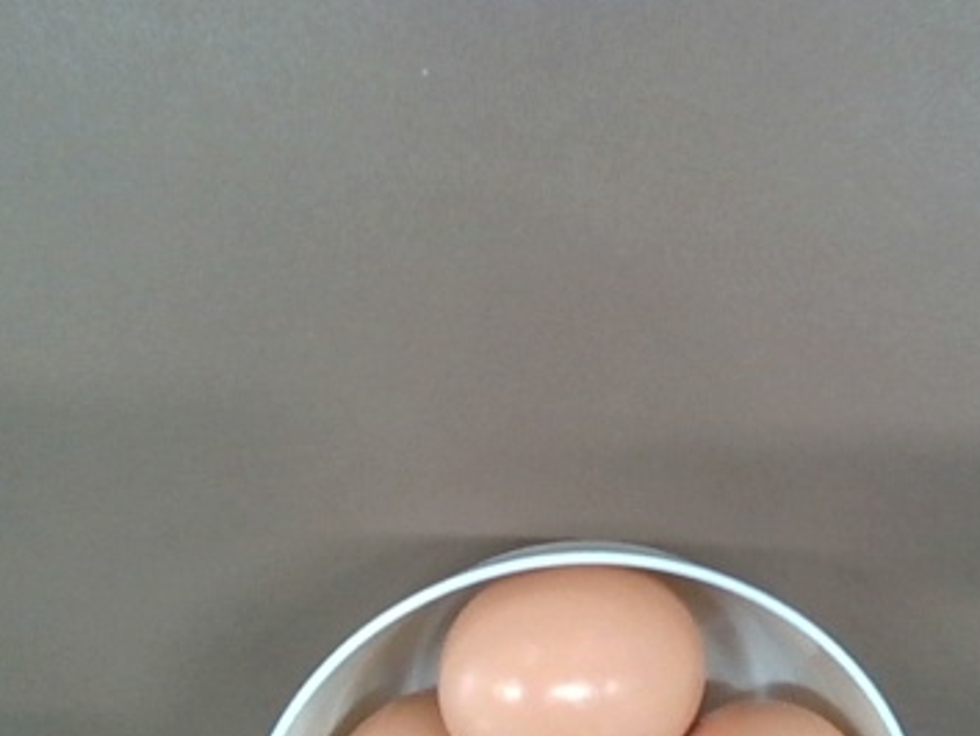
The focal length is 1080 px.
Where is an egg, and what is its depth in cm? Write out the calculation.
Position in the image: (574, 668)
Endpoints: (441, 682), (704, 682)
Apparent size = 704 - 441 = 263 px
True size ≈ 4.4 cm
Distance = focal length × true size / apparent size = 1080 × 4.4 / 263 = 18.1 cm
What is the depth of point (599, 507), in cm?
21.4
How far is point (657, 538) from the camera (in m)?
0.216
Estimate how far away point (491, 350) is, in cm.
20.5
